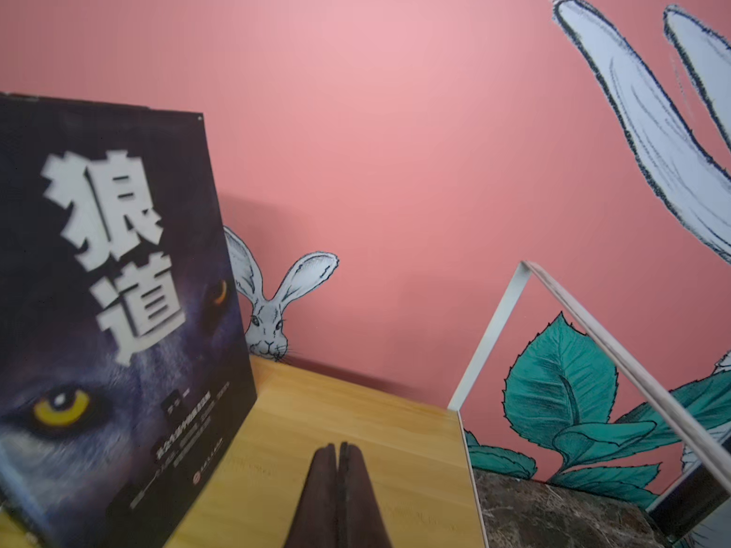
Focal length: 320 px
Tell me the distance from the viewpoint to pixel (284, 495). 20.7cm.
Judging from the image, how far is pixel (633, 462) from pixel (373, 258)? Approximately 50.5cm.
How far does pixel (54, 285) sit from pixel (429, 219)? roughly 34.2cm
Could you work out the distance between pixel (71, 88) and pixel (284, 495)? Straight line: 44.9cm.
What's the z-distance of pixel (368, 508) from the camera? About 6.5cm from the camera.
